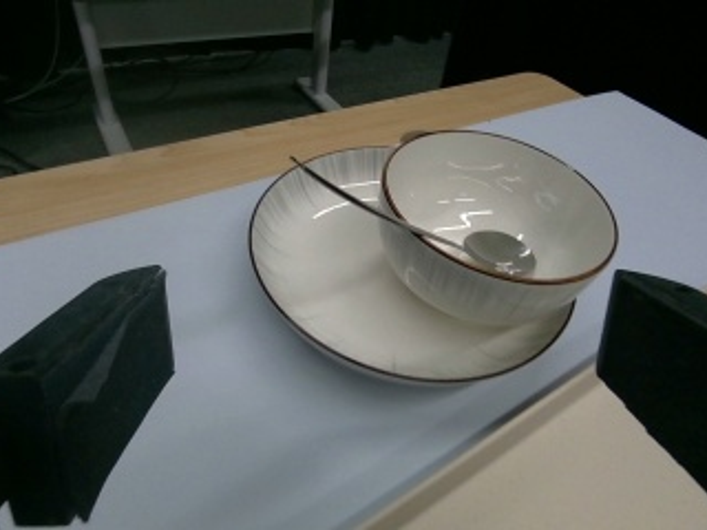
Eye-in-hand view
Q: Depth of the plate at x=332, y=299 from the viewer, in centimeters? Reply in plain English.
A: The camera sees the plate at x=332, y=299 at a depth of 26.5 centimeters.
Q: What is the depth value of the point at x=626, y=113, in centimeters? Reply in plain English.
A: From the viewpoint of this photo, the point at x=626, y=113 is 49.4 centimeters away.
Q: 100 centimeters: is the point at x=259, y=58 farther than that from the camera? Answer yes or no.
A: yes
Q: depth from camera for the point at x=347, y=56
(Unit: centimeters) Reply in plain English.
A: Looking through the camera, the point at x=347, y=56 is about 218.6 centimeters away.
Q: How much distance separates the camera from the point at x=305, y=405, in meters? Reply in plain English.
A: The z-distance from the camera to the point at x=305, y=405 is 0.227 meters.
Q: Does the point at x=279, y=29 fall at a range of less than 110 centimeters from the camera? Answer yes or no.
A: no
